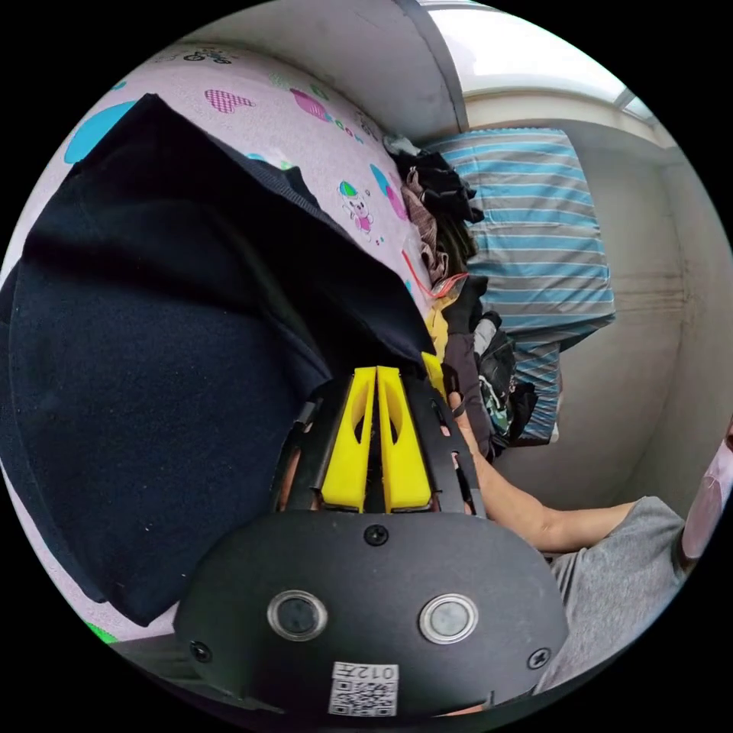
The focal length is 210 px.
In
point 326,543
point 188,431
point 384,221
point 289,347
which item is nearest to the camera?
point 326,543

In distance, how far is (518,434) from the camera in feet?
4.757

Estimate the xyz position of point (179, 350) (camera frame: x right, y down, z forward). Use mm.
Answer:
(-159, -18, 137)

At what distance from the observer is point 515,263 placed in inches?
42.25

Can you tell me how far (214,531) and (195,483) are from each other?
0.049 m

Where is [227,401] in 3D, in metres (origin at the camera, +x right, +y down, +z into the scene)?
(-0.129, 0.027, 0.169)

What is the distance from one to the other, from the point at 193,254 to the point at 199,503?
0.215 metres

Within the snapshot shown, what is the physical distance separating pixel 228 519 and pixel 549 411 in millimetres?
2270

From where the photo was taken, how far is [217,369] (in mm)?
165

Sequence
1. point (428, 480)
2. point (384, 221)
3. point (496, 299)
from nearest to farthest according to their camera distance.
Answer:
1. point (428, 480)
2. point (384, 221)
3. point (496, 299)

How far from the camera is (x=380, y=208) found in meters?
0.566

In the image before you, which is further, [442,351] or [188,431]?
[442,351]

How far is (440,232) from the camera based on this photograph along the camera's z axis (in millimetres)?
834

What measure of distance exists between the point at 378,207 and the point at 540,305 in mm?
1251

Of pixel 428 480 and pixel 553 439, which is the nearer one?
pixel 428 480

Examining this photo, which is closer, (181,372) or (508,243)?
(181,372)

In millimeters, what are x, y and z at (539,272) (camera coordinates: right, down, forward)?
(1079, -631, 1032)

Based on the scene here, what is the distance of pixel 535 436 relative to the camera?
1717 millimetres

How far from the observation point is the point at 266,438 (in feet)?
0.640

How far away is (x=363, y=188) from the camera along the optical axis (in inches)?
19.08

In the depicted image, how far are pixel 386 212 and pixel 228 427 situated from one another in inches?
29.59

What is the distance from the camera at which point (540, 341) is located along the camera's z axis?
130.9cm

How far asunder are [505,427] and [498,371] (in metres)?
0.362
